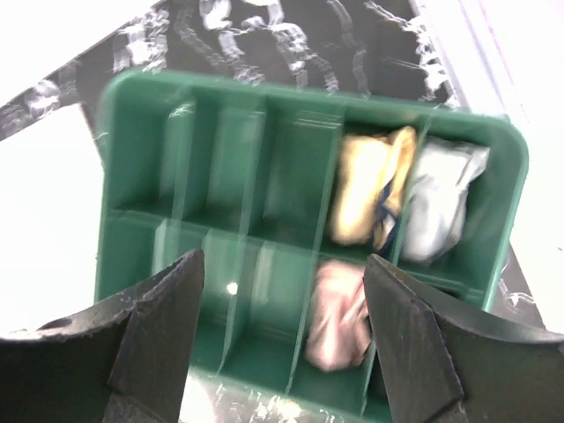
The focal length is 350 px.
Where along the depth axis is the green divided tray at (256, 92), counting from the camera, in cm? 24.7 cm
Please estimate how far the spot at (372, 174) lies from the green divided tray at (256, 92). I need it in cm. 10.7 cm
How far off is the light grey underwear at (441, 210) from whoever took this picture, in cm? 26.8 cm
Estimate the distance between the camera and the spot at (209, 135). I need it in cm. 32.0 cm
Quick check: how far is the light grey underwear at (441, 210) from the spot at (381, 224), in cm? 4.7 cm
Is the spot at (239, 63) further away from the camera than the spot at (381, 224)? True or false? True
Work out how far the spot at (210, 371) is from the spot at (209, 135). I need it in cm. 20.6 cm
